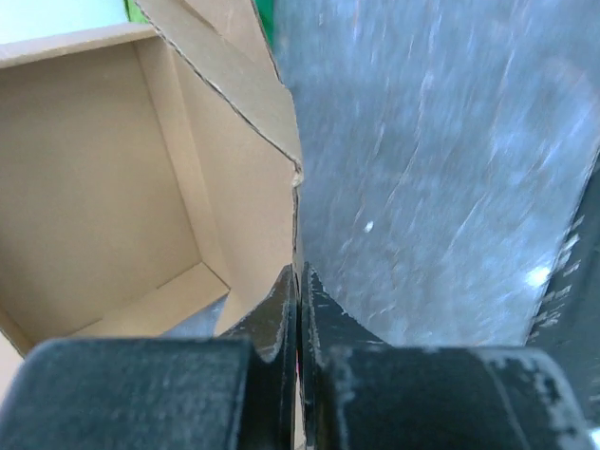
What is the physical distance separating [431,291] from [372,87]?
0.22 m

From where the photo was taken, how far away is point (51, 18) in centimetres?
59.2

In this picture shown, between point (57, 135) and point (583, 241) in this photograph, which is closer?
point (583, 241)

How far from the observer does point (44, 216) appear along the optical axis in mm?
314

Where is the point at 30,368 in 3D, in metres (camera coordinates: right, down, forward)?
(-0.024, 0.013, 0.033)

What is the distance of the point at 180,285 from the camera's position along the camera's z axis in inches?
16.37

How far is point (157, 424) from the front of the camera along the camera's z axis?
0.097 feet

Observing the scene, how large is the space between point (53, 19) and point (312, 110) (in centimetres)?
48.0

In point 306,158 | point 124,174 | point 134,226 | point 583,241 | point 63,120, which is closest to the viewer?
point 583,241

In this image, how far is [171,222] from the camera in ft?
1.27

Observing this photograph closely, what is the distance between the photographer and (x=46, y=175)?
30.1cm

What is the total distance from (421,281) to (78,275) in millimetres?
317

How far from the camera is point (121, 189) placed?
0.34 m

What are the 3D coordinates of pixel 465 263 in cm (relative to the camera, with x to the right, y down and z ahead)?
(13.6, 3.1, 30.2)

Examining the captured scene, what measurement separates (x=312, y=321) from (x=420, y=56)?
0.37 meters

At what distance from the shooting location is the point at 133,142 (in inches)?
12.89

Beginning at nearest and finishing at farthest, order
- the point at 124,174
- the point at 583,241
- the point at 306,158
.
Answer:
the point at 583,241
the point at 124,174
the point at 306,158

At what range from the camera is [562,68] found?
30.7cm

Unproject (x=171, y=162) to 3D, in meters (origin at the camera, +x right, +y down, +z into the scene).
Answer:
(-0.123, -0.059, 0.357)

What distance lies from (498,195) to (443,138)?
0.07 m

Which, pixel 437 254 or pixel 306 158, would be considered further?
pixel 306 158

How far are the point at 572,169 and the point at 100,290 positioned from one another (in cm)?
43.6

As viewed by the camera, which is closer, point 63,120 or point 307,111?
point 63,120
